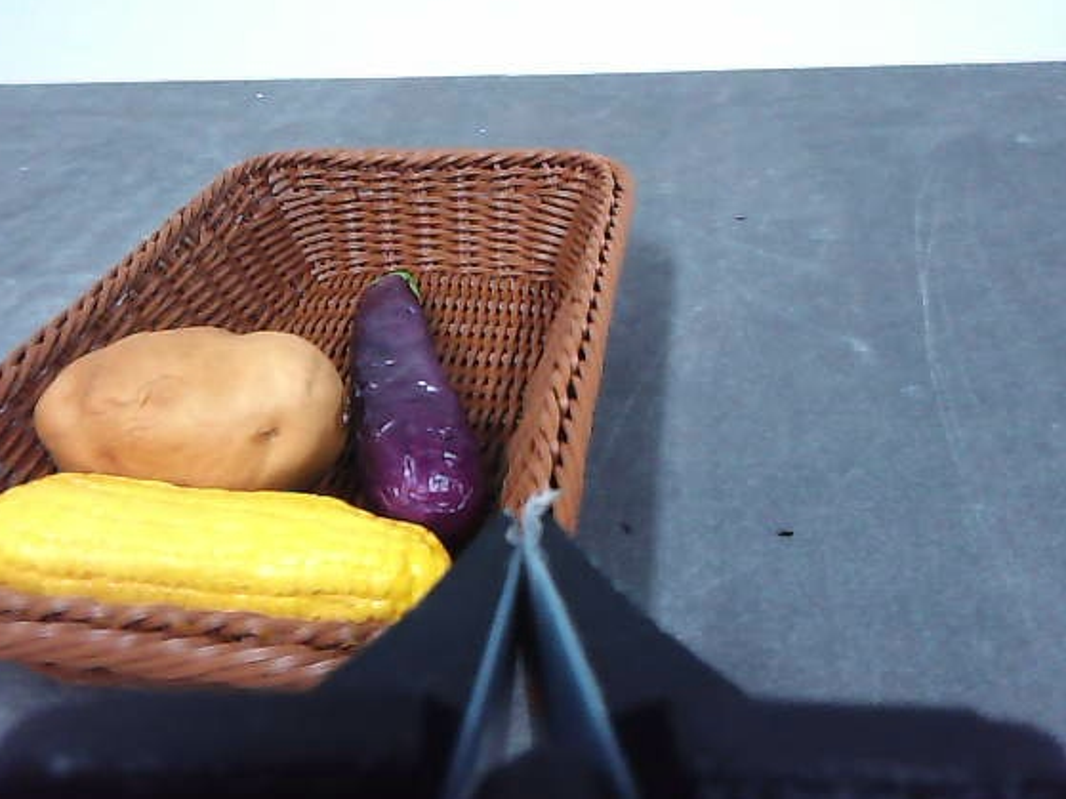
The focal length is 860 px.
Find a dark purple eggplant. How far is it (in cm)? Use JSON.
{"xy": [414, 426], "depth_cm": 25.7}
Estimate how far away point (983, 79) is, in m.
0.650
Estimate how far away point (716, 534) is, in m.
0.289
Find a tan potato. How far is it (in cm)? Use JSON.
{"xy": [189, 405], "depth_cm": 24.9}
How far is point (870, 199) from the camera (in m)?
0.490
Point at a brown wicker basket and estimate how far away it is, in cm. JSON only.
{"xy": [483, 233], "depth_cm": 41.1}
